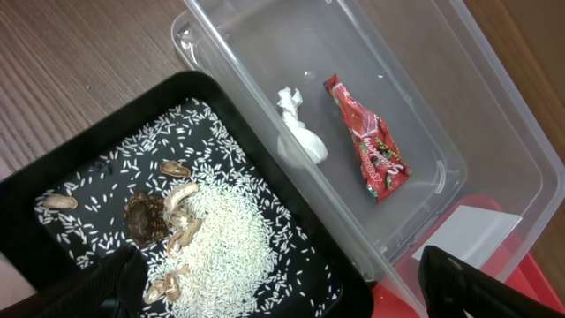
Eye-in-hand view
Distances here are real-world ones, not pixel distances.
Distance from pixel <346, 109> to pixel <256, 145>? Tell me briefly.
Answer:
The distance from pixel <256, 145> to pixel <346, 109> is 97 millimeters.
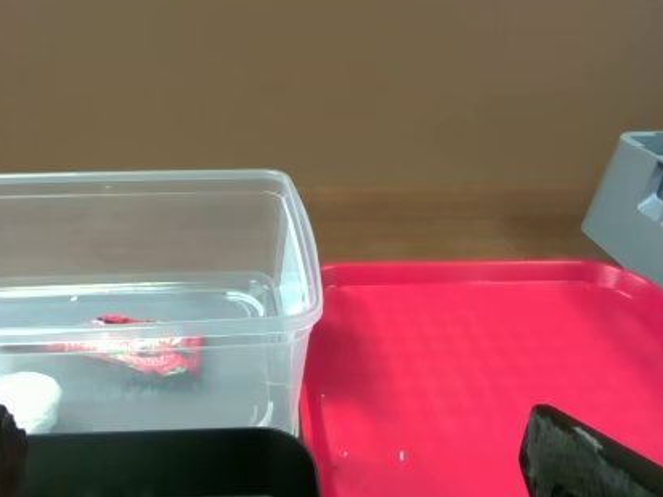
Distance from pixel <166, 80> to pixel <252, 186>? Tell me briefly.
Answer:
The distance from pixel <252, 186> to pixel <166, 80> is 235 millimeters.
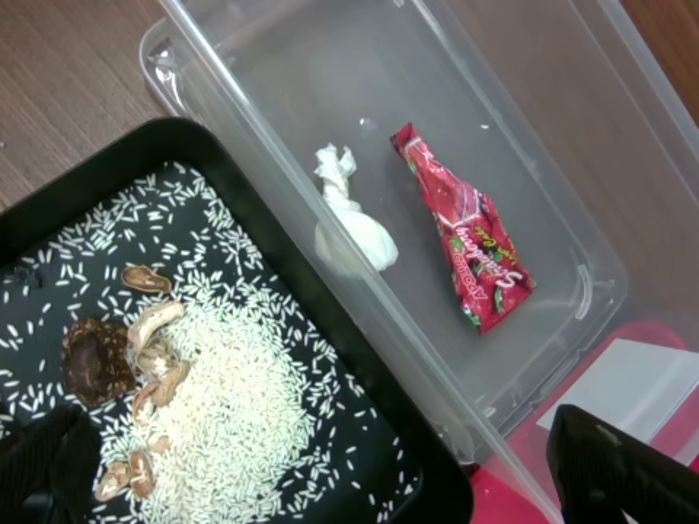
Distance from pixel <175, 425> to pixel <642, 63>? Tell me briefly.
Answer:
The distance from pixel <642, 63> to pixel <175, 425> is 303 millimeters.
